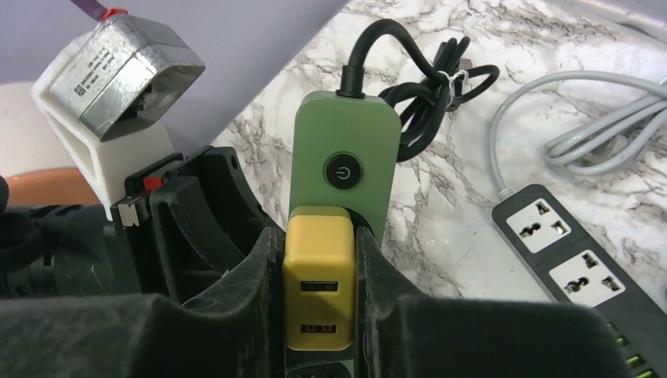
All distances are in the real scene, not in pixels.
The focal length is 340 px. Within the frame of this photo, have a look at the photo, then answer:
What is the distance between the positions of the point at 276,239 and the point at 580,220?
0.279 metres

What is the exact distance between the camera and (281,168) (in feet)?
1.467

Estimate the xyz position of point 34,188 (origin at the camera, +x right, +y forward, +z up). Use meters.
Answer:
(-0.231, 0.259, 0.002)

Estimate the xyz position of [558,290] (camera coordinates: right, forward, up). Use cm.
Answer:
(16.6, 25.2, -7.4)

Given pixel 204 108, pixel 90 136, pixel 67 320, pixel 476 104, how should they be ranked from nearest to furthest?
pixel 67 320 < pixel 90 136 < pixel 476 104 < pixel 204 108

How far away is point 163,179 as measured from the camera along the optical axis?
142 millimetres

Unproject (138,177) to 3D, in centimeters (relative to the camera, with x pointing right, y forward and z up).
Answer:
(-8.2, 14.1, 0.6)

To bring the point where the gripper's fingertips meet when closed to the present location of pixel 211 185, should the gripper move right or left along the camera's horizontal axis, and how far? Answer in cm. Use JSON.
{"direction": "left", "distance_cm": 6.2}

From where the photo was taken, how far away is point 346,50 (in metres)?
0.463

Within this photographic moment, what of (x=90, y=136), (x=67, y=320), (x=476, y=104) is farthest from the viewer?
(x=476, y=104)

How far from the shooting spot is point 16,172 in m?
0.255

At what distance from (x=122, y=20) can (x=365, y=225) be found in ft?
0.395

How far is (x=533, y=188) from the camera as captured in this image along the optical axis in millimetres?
281

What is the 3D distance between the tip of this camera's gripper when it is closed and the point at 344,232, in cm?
2.4

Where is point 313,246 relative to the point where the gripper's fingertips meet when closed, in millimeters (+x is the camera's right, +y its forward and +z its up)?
(-2, -31, 0)

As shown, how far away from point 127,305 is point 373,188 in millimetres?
119

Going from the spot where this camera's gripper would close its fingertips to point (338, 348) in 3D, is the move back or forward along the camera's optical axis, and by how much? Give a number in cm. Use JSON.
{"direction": "back", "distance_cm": 2.4}

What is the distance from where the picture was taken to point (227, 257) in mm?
146

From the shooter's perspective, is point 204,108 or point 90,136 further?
point 204,108

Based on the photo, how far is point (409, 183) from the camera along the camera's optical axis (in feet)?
1.190

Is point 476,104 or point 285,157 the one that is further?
point 285,157

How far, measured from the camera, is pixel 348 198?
152 mm

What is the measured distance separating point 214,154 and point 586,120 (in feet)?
1.058

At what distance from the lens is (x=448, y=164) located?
0.351m

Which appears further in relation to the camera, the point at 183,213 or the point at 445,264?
the point at 445,264

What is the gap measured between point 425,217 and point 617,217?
6.14 inches
